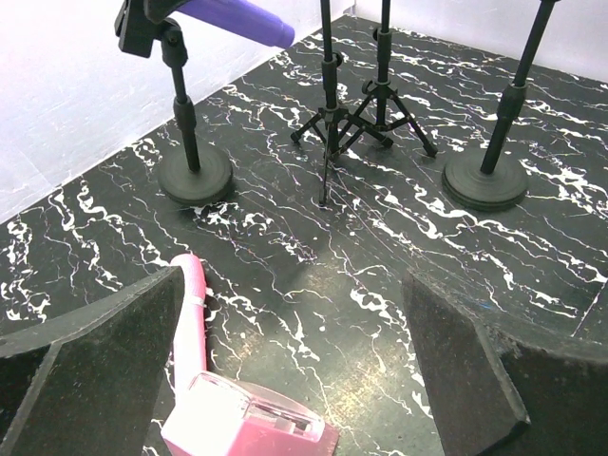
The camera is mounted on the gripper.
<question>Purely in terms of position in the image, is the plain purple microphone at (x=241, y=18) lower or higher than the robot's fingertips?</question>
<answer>higher</answer>
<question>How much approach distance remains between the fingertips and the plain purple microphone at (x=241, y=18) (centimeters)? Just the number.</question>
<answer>30.4</answer>
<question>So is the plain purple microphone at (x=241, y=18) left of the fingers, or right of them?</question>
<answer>left</answer>
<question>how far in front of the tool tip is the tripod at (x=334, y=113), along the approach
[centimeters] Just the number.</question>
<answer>35.6</answer>
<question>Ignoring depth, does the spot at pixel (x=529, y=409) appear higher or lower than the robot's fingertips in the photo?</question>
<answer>lower</answer>
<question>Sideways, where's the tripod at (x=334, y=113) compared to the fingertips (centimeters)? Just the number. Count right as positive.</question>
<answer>+5.1</answer>
